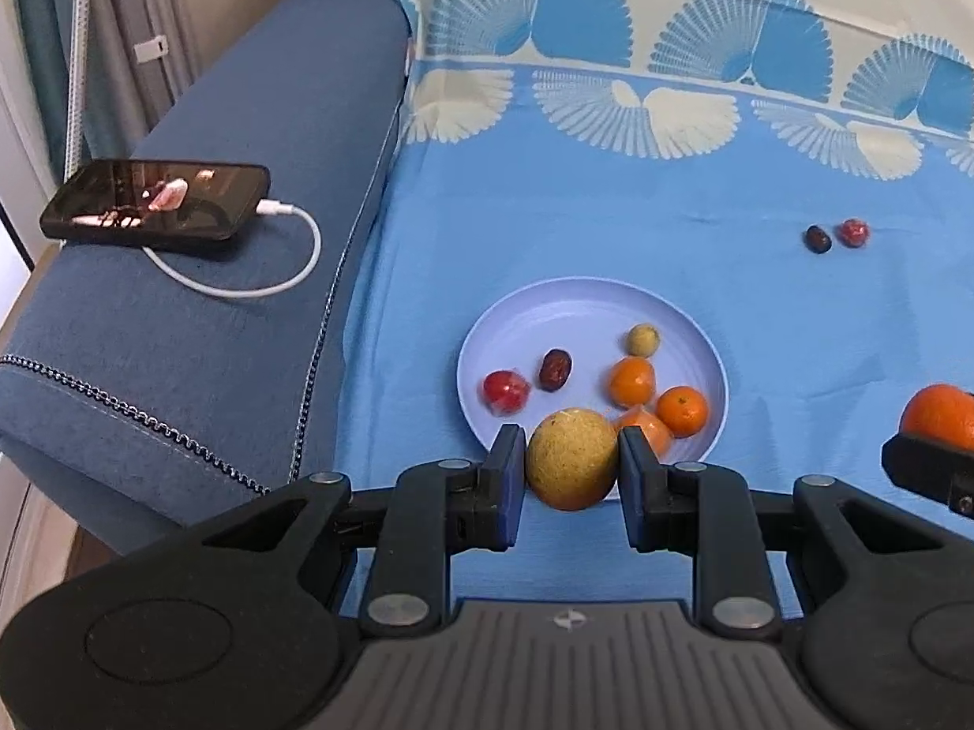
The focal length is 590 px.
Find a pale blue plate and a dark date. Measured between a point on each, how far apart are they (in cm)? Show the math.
Pale blue plate: at (585, 307), depth ~ 49.4 cm
Dark date: at (553, 370), depth ~ 43.4 cm
Difference across the image ~ 5.2 cm
Depth difference = 49.4 - 43.4 = 6.0 cm
Distance = sqrt(difference across the image**2 + depth difference**2) = sqrt(5.2**2 + 6.0**2) = 7.9 cm
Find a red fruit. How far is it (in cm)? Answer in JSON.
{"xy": [855, 232], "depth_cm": 58.9}
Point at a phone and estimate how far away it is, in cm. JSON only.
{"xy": [159, 206], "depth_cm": 29.5}
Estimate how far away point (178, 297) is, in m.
0.277
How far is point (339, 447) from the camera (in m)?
0.373
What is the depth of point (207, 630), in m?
0.048
